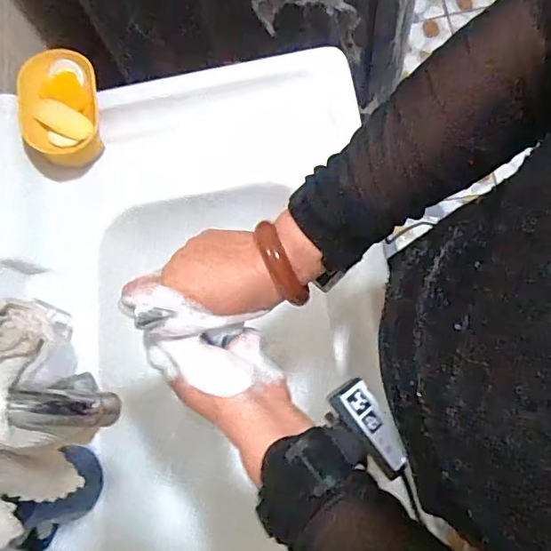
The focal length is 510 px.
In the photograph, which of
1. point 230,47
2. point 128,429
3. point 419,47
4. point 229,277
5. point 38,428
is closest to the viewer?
point 38,428

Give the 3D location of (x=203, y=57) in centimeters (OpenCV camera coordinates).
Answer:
(-12.2, -36.8, 85.9)

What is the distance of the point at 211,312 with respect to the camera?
14.54 inches

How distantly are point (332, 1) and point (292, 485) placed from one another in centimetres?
69.5

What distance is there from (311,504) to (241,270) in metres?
0.162

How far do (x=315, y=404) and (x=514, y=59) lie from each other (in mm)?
493

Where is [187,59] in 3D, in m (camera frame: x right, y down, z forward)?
(-0.148, -0.366, 0.862)

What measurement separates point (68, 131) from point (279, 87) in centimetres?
26.7

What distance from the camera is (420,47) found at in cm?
155.5

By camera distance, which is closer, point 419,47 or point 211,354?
point 211,354

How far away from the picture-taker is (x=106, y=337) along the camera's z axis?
2.079 feet

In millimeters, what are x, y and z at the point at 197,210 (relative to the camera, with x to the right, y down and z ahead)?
(-97, -82, 639)

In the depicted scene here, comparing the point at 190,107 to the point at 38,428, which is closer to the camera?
the point at 38,428

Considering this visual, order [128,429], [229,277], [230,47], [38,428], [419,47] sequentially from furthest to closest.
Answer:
[419,47] > [230,47] > [128,429] > [229,277] > [38,428]

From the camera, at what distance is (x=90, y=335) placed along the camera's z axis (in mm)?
619

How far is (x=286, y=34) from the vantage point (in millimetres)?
815

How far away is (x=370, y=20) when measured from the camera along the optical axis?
816mm

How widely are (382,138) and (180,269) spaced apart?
0.548 ft

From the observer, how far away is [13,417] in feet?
0.953

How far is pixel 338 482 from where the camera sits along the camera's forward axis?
326mm

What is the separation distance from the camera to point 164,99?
660mm

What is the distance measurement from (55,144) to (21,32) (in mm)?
278

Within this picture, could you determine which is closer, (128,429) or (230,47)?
(128,429)
